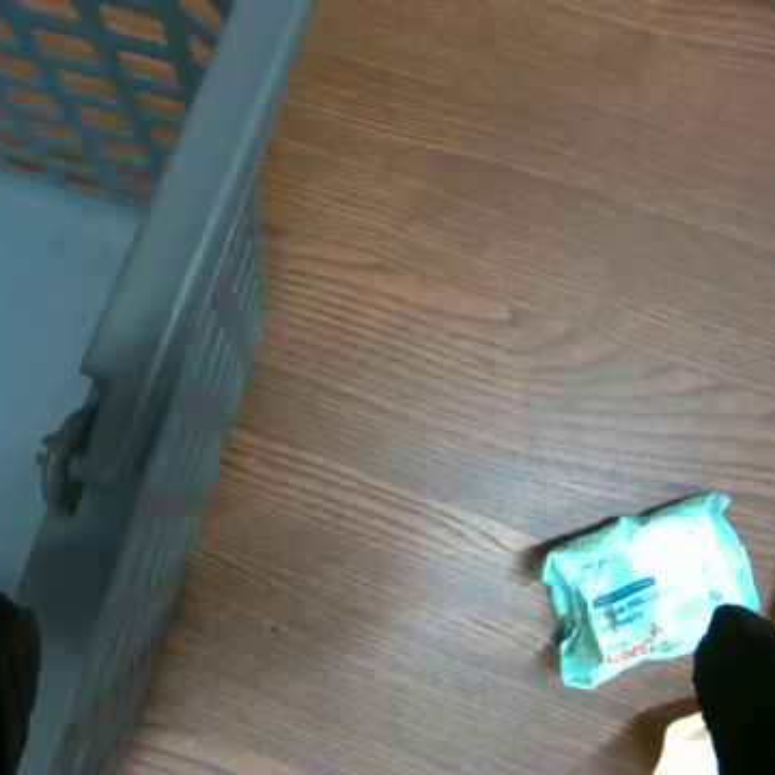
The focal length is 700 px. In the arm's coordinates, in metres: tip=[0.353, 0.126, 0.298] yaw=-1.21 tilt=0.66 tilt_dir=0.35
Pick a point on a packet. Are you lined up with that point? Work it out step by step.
Packet: at (642, 578)
Going straight down, the gripper lands at: (351, 557)
Offset right in the picture ≈ 0.154 m
Offset up in the picture ≈ -0.009 m
Picture right, in the arm's axes = (cos(yaw), sin(yaw)) = (cos(-1.21), sin(-1.21)) = (0.353, -0.936)
Picture up, in the arm's axes = (-sin(yaw), cos(yaw)) = (0.936, 0.353)
Move = offset right · picture right + offset up · picture up = 0.154 · (0.353, -0.936) + (-0.009) · (0.936, 0.353) = (0.046, -0.147) m
New position = tip + move = (0.353, 0.126) + (0.046, -0.147) = (0.399, -0.021) m
Length of the move = √(0.046² + (-0.147)²) = 0.154 m
Lined up (within 0.02 m)? 0.154 ≥ 0.02, so no
